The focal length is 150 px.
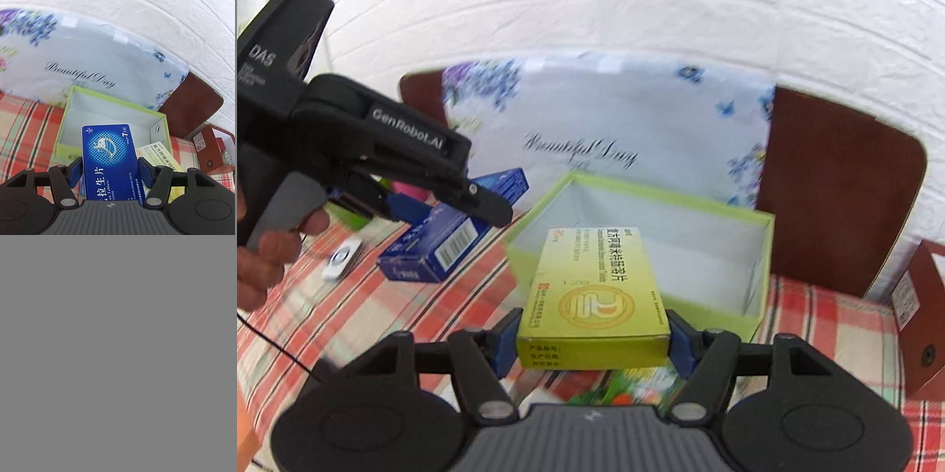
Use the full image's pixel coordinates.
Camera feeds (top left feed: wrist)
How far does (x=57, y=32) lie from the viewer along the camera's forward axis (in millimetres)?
233

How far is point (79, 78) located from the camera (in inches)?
12.93

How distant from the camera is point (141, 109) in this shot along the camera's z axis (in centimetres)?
40.2

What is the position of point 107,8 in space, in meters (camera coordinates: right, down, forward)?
(-0.015, -0.211, 0.224)

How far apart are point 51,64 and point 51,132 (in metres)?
0.17

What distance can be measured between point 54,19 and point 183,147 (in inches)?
22.01

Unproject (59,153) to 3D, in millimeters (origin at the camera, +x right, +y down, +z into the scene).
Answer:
(-123, 77, 284)

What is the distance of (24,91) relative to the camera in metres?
0.35

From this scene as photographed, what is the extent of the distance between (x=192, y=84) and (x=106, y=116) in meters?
0.26

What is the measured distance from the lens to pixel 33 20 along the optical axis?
0.20m

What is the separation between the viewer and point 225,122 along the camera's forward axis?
517 millimetres

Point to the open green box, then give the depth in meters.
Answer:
(112, 117), 0.429 meters

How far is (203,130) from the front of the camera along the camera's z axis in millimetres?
516

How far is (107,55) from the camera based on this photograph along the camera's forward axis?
28.5 centimetres

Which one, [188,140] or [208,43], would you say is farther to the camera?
[188,140]

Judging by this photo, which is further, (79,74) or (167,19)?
(79,74)

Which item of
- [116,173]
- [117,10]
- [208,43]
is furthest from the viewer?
[208,43]

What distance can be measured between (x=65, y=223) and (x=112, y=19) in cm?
31.0
